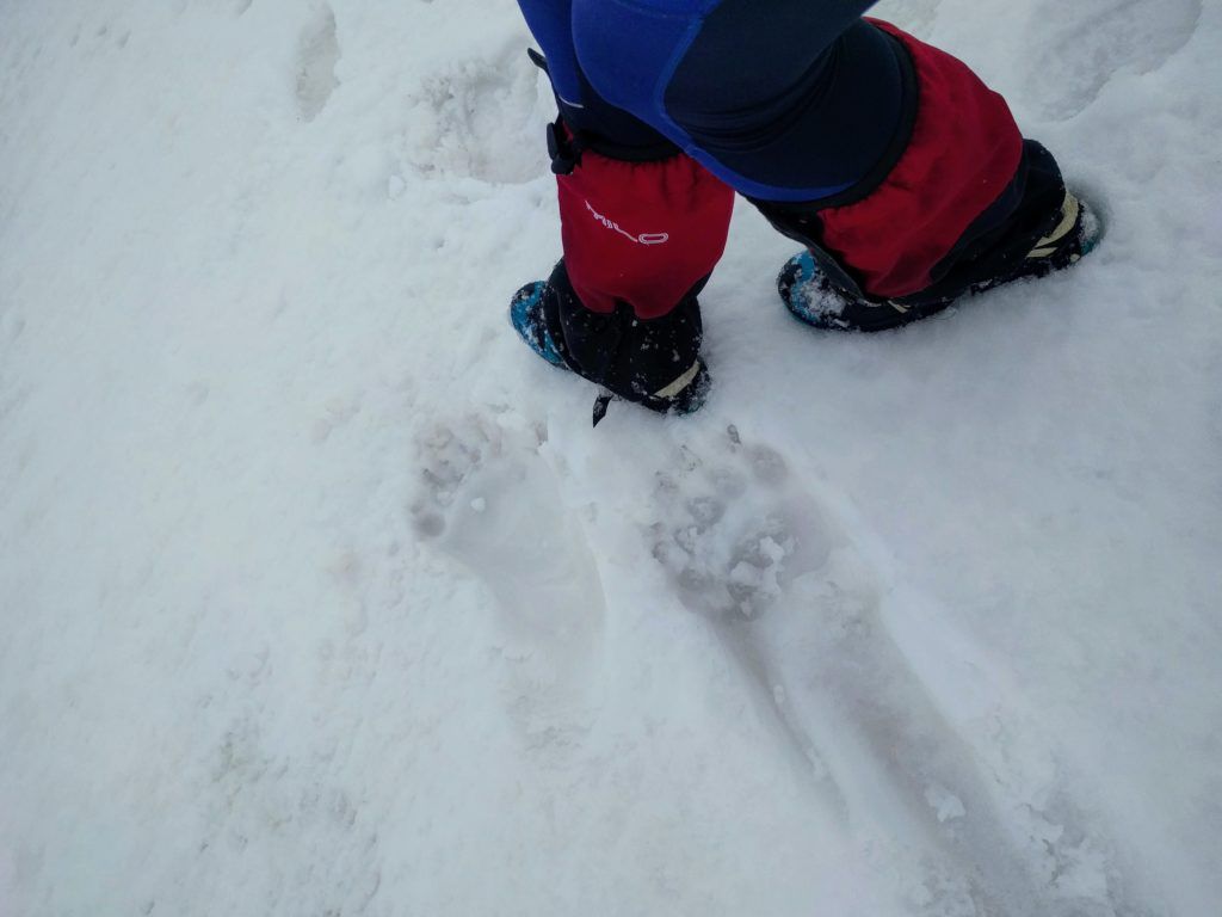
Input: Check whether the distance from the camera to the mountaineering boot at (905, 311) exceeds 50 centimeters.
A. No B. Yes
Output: B
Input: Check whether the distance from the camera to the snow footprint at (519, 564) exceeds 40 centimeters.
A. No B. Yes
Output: B
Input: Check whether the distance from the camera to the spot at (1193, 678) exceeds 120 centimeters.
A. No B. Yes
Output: A
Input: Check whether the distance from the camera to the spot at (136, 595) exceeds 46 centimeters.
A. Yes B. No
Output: A
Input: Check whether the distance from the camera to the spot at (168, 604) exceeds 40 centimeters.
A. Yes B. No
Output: A
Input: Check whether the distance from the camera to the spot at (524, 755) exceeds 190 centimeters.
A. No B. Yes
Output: A
